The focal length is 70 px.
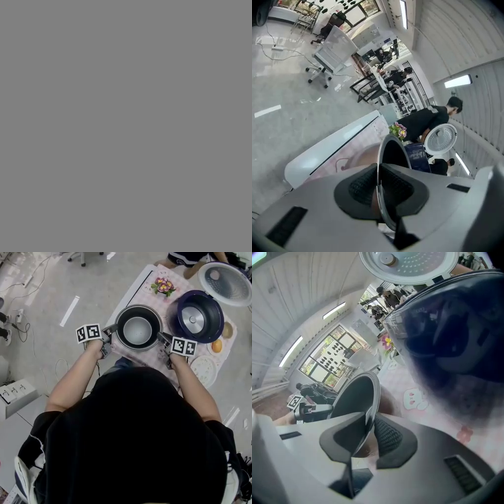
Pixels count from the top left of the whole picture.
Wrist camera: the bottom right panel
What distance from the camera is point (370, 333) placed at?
4.182 m

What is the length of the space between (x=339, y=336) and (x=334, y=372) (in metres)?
2.156

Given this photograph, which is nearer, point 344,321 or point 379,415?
point 379,415

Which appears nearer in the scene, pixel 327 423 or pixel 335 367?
pixel 327 423

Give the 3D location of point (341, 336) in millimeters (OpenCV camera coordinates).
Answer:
(-2132, -2505, 3733)

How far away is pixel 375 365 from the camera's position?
1.501 m

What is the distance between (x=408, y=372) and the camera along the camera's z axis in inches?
11.73

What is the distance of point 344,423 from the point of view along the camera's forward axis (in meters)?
0.066

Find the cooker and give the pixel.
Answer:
(461, 325)

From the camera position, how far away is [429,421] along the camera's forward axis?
150mm

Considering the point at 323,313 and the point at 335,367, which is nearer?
the point at 323,313

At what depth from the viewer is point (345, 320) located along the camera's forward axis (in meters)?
3.427

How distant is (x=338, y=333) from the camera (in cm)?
361.5

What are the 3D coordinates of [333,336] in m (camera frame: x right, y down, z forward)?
(-2.525, -2.411, 3.502)

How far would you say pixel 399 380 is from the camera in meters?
0.306

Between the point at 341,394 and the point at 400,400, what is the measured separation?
0.192 m

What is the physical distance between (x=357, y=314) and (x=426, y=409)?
5476 millimetres

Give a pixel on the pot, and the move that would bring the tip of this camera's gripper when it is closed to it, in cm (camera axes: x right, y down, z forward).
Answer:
[354,395], offset (-5.0, -0.1, 9.6)

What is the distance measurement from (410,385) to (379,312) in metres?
3.650
